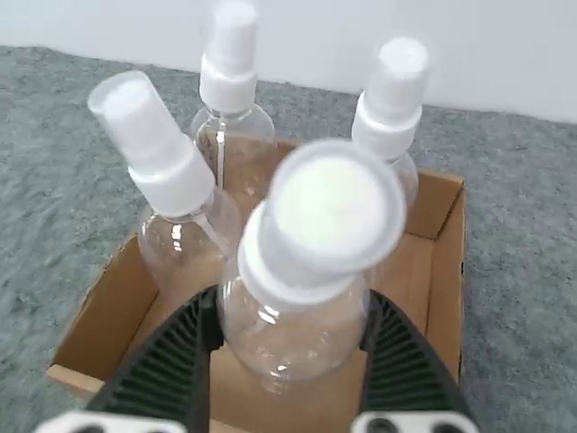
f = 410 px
Operator: If I'm looking through this camera, how far away is the spot at (x=111, y=61)? Roughly is fine.
Robot: 38 cm.
Operator: Depth to the spot at (x=141, y=69), please. Roughly is fine.
Robot: 38 cm.
Operator: does the spot at (x=210, y=261) sit further than 28 cm away from the lens
Yes or no?
Robot: No.
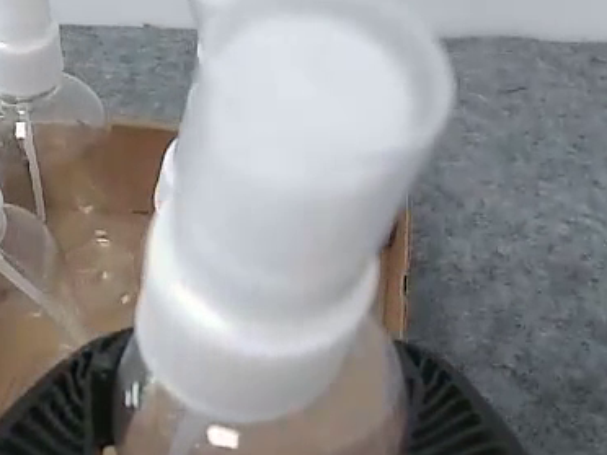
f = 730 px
Operator: If I'm looking through this camera, how far away is the spot at (x=136, y=38)? Roughly is fine.
Robot: 40 cm.
Operator: Depth to the spot at (x=495, y=17), please. Roughly is fine.
Robot: 39 cm.
Operator: does the spot at (x=137, y=80) sit further than 70 cm away from the lens
Yes or no?
Robot: No.
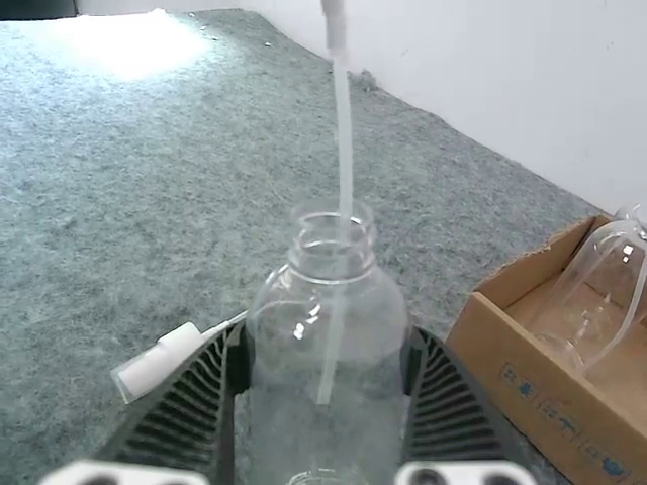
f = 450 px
Operator: If I'm looking through this camera, how far away is the spot at (x=476, y=179)? Roughly is fine.
Robot: 44 cm.
Operator: Depth to the cardboard box seen at (x=545, y=383), please. Roughly is fine.
Robot: 21 cm.
Operator: does the spot at (x=204, y=85) sit further than 33 cm away from the lens
Yes or no?
Robot: Yes.
